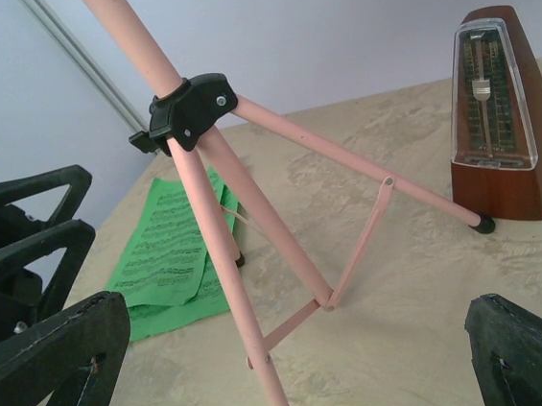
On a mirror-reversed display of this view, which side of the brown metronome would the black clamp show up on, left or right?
right
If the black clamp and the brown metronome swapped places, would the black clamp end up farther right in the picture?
yes
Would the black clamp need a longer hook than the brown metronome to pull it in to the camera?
no
